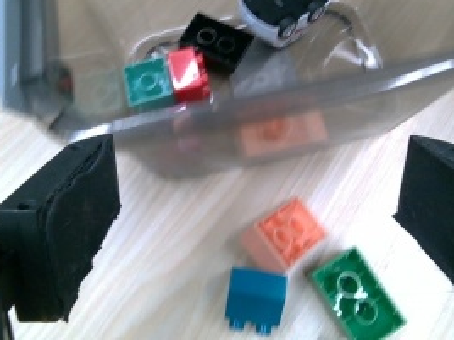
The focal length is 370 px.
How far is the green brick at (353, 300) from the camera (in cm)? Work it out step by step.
Real size ≈ 3.1 cm
Edges: (335, 314), (378, 284)
Size in pixels = √((378 − 335)² + (314 − 284)²) = 52 px
Distance = focal length × real size / size in pixels = 370 × 3.1 / 52 = 22.1 cm
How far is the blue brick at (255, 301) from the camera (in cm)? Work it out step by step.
Real size ≈ 3.2 cm
Edges: (227, 297), (284, 306)
Size in pixels = √((284 − 227)² + (306 − 297)²) = 58 px
Distance = focal length × real size / size in pixels = 370 × 3.2 / 58 = 20.4 cm
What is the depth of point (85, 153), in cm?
8.6
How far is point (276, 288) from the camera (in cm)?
20.4
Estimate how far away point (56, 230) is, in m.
0.068
